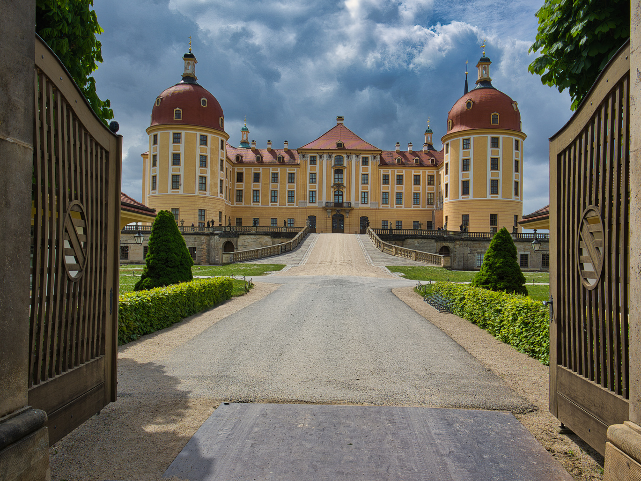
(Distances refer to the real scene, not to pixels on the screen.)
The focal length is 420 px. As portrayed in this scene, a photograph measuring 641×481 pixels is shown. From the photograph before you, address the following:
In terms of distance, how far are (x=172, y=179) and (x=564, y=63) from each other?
168 ft

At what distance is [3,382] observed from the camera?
264cm

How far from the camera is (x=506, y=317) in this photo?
920 cm

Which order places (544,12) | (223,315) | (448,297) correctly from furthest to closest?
(448,297)
(223,315)
(544,12)

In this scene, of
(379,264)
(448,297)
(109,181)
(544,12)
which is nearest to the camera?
(109,181)

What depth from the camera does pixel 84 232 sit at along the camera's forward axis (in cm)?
424

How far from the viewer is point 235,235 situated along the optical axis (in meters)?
45.9

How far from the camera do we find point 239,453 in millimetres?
3594

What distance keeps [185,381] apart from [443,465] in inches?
141

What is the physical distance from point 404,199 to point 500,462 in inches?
2377

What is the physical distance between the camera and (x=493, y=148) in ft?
160

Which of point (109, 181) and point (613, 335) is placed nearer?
point (613, 335)

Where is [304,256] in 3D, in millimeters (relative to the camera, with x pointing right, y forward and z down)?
(-1349, 35708, 1334)

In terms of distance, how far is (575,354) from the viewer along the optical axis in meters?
3.86

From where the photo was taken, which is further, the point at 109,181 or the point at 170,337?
the point at 170,337

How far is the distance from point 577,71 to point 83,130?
567cm

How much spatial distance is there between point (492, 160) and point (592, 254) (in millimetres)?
49867

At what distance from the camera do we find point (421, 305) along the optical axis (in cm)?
1380

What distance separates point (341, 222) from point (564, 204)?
57475mm

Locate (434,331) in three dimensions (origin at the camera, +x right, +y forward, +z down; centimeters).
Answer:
(255, 939, 202)

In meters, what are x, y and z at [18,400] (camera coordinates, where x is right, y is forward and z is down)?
(-1.92, 2.77, 1.01)

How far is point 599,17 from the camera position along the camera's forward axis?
4758 millimetres

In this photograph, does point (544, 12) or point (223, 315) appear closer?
point (544, 12)
